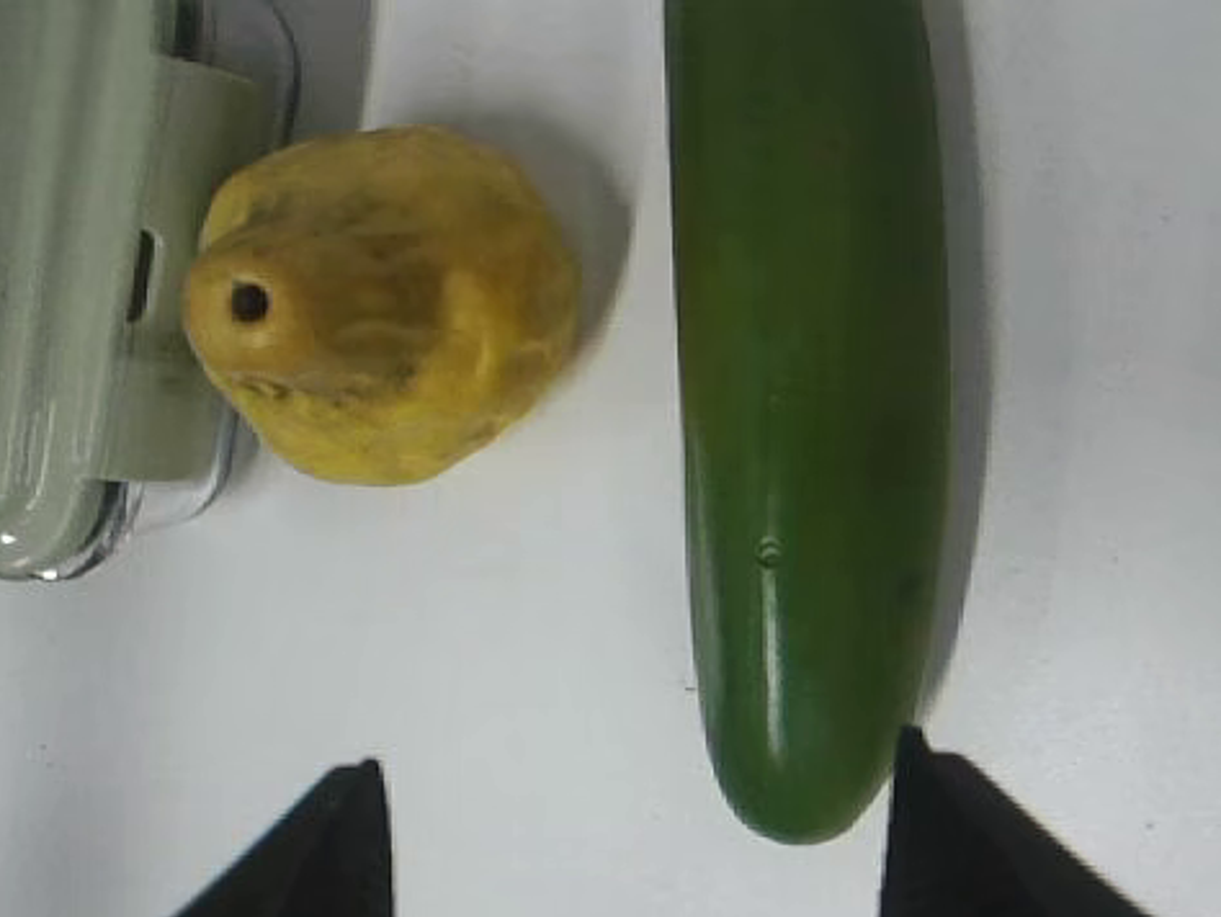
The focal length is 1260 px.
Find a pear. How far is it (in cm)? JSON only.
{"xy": [385, 307], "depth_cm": 21.0}
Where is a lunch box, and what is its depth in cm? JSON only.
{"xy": [1, 261], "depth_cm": 25.5}
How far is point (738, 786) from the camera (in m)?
0.228
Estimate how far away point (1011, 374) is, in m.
0.229
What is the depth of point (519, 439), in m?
0.276
